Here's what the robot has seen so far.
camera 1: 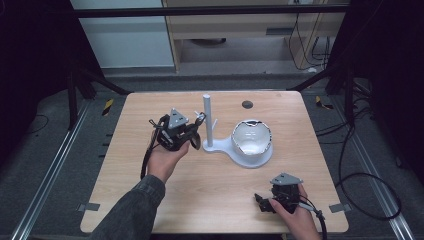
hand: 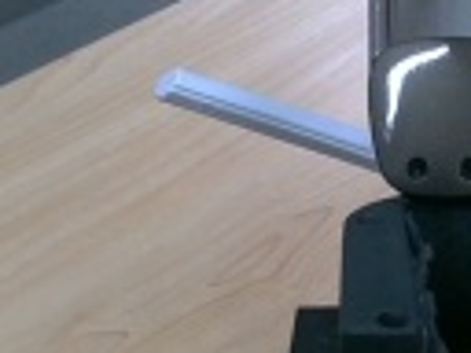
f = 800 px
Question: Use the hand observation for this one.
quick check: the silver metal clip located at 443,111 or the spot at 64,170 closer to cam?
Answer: silver metal clip located at 443,111

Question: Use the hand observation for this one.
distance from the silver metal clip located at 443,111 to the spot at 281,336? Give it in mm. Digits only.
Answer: 211

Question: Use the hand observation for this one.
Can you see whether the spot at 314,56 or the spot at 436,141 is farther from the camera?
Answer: spot at 314,56

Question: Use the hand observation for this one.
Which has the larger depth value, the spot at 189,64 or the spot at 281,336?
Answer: spot at 189,64

